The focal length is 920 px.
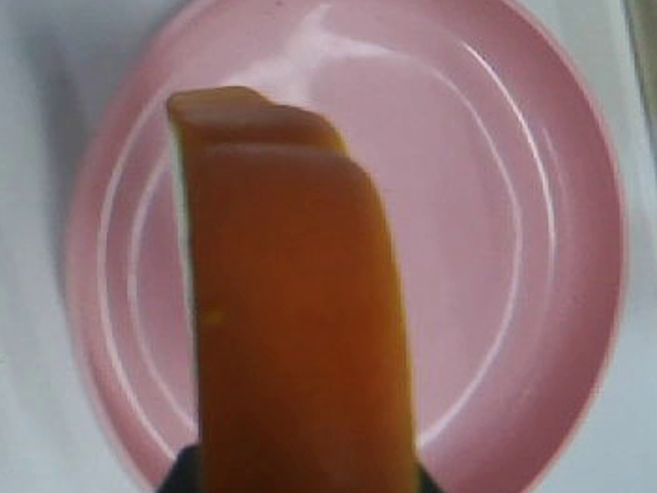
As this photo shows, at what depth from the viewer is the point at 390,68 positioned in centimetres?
33.6

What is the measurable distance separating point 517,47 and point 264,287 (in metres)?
0.28

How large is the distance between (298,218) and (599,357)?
0.957 feet

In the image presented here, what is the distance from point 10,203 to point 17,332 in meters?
0.04

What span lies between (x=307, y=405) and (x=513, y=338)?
0.972 ft

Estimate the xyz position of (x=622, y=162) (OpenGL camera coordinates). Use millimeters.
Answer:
(124, 35, -398)

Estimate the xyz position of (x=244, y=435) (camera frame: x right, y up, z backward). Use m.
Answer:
(-0.007, -0.016, -0.075)

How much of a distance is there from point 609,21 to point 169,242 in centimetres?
21.1

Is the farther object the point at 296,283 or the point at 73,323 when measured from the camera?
the point at 73,323

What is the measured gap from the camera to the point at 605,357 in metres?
0.35

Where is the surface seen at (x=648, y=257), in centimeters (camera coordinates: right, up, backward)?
(13.7, -0.5, -40.6)

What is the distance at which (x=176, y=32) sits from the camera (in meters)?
0.28

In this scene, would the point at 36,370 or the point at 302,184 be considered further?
the point at 36,370

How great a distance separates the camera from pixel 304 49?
12.66 inches

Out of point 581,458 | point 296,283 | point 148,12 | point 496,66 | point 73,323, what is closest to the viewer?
point 296,283

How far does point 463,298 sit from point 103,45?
16.1cm

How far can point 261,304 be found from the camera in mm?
79

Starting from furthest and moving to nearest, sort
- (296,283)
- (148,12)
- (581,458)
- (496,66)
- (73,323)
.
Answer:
(581,458)
(496,66)
(148,12)
(73,323)
(296,283)

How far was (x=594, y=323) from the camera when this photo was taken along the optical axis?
35.7cm

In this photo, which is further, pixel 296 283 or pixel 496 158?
pixel 496 158

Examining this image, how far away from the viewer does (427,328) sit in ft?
1.15

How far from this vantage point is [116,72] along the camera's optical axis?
0.30 meters

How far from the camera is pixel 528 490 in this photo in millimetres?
336
